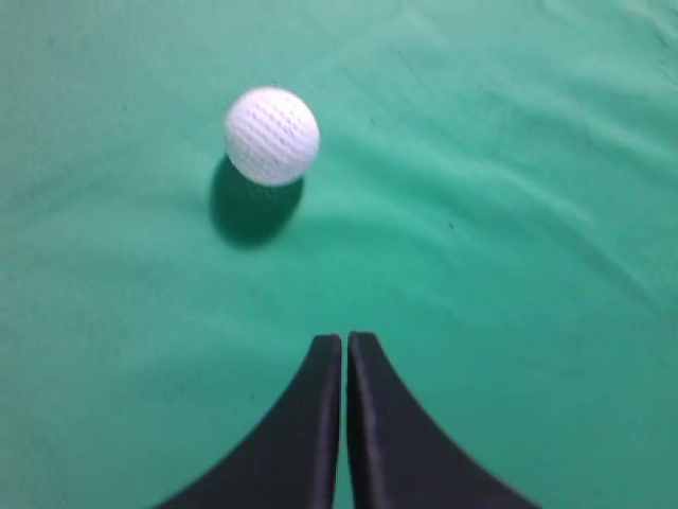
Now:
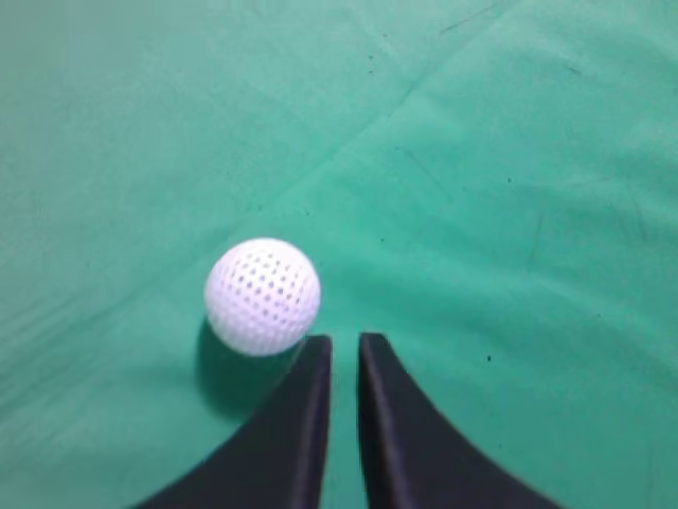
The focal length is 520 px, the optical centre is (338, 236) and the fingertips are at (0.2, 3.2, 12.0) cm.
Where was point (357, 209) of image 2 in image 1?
[353, 93]
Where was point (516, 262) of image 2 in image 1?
[481, 154]
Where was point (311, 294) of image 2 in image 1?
[312, 136]
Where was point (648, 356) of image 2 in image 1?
[584, 242]
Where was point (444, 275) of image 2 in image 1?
[421, 156]
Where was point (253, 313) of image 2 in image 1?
[264, 144]
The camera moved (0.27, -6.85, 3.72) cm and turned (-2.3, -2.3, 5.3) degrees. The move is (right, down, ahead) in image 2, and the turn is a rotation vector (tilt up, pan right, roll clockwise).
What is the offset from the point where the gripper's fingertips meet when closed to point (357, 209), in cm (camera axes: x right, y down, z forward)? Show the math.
Match in image 1: (353, 93)
Lens distortion: small
Corrected for the turn = (353, 93) rotated by (2.3, 2.3, -5.3) degrees = (360, 68)
Parallax in y = 68 - 209 = -141 px
Pixels from centre = 68 - 236 = -168 px
Depth = (focal length * move down - pixels from centre * move ahead) / parallax = (520 * (-6.85) - (-168) * 3.72) / (-141) = (-3562 - (-624.96)) / (-141) = -2937.04 / (-141) = 20.8 cm
Right of the camera = (x - centre x) * depth / focal length = (357 - 338) * 20.8 / 520 = 0.8 cm
Down from the camera = (y - centre y) * depth / focal length = (209 - 236) * 20.8 / 520 = -1.1 cm
From the fingertips = (right, down, depth) - fingertips = (0.8, -1.1, 20.8) - (0.2, 3.2, 12.0) = (0.6, -4.3, 8.8) cm
Would closing now pinch that exact spot? no
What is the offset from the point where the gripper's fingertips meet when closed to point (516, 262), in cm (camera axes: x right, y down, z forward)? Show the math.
Match in image 1: (481, 154)
Lens distortion: small
Corrected for the turn = (481, 154) rotated by (2.3, 2.3, -5.3) degrees = (496, 117)
Parallax in y = 117 - 262 = -145 px
Pixels from centre = 117 - 236 = -119 px
Depth = (focal length * move down - pixels from centre * move ahead) / parallax = (520 * (-6.85) - (-119) * 3.72) / (-145) = (-3562 - (-442.68)) / (-145) = -3119.32 / (-145) = 21.5 cm
Right of the camera = (x - centre x) * depth / focal length = (516 - 338) * 21.5 / 520 = 7.4 cm
Down from the camera = (y - centre y) * depth / focal length = (262 - 236) * 21.5 / 520 = 1.1 cm
From the fingertips = (right, down, depth) - fingertips = (7.4, 1.1, 21.5) - (0.2, 3.2, 12.0) = (7.2, -2.1, 9.5) cm
Would closing now pinch that exact spot? no
